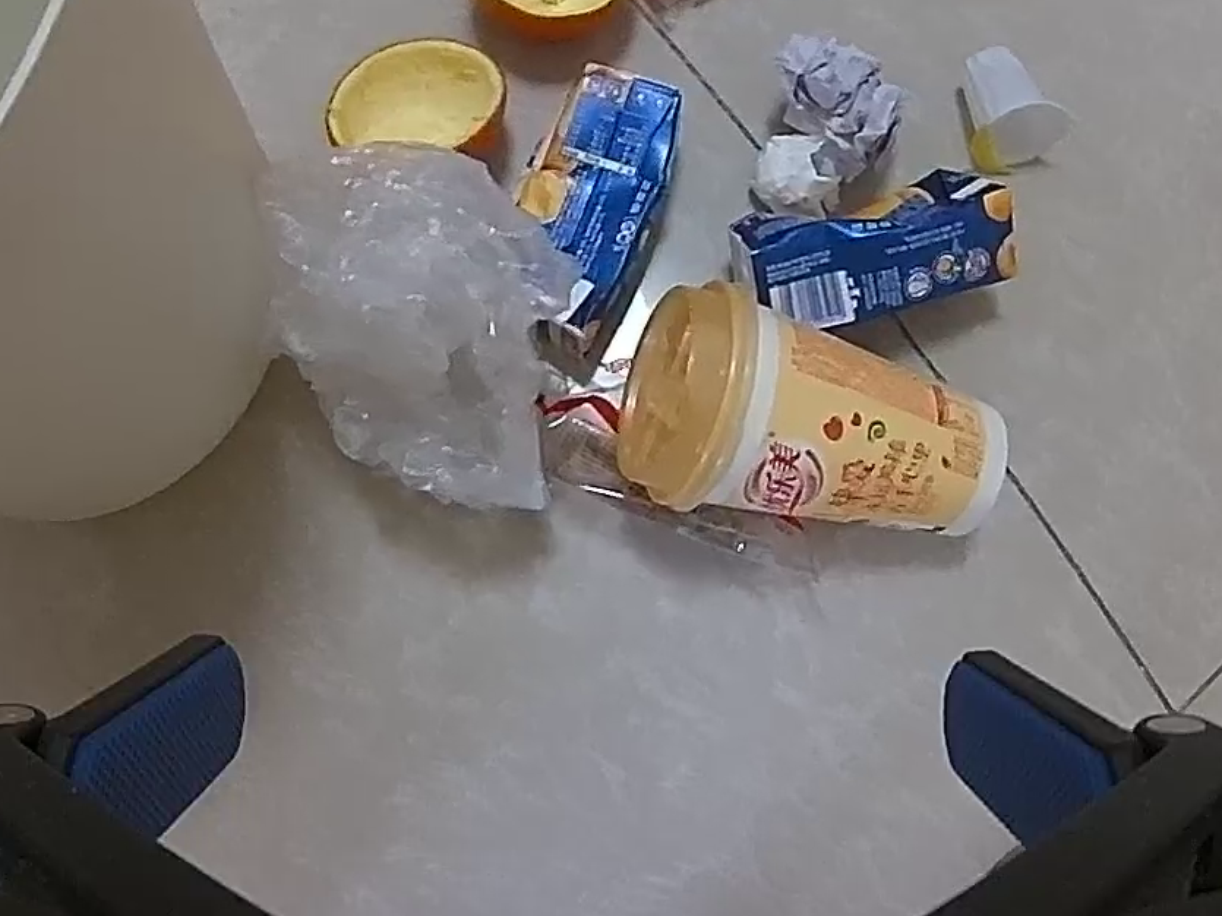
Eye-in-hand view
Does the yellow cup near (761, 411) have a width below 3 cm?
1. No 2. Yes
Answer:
1
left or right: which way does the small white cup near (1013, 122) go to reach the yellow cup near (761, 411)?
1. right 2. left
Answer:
2
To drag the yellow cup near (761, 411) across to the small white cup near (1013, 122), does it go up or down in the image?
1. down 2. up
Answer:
2
